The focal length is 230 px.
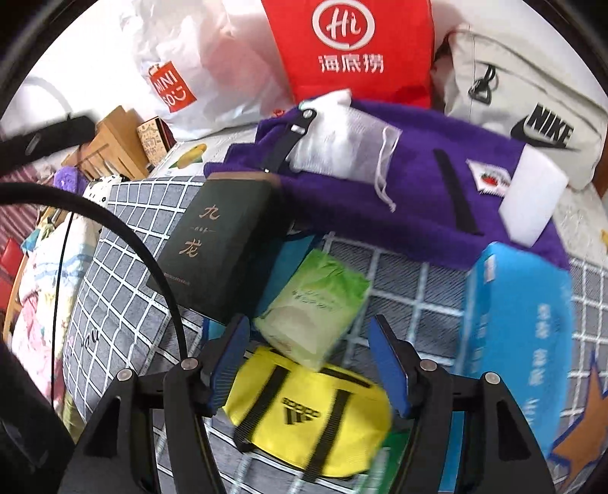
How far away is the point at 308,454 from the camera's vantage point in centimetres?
10.2

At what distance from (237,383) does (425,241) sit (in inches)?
6.64

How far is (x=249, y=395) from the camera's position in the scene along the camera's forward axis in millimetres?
131

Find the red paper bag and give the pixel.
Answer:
(349, 49)

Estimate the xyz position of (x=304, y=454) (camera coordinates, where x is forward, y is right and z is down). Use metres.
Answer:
(0.102, -0.003, 0.115)

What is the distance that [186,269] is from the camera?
0.483ft

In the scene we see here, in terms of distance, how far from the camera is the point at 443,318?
0.512 ft

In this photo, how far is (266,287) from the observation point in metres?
0.197

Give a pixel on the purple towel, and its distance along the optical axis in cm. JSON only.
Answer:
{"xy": [410, 198], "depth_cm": 20.7}

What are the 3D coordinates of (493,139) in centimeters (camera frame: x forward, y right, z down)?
(20.6, 24.3, -15.8)

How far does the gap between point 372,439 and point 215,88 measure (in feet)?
1.425

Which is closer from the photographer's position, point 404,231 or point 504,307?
point 504,307

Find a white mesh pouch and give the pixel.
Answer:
(342, 146)

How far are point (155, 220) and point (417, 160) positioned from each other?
35.0 centimetres

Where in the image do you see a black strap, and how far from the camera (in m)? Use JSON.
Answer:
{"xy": [454, 190], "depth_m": 0.203}

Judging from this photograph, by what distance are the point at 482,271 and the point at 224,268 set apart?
17.2 cm

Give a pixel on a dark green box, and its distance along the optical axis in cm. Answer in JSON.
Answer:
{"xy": [224, 239], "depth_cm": 15.3}

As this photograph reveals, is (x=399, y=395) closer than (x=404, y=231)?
Yes

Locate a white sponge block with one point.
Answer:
(532, 198)

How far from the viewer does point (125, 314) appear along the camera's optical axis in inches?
8.29

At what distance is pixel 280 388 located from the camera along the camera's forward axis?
0.138 m

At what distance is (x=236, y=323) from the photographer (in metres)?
0.101

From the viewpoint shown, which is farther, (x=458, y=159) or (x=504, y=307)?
(x=458, y=159)
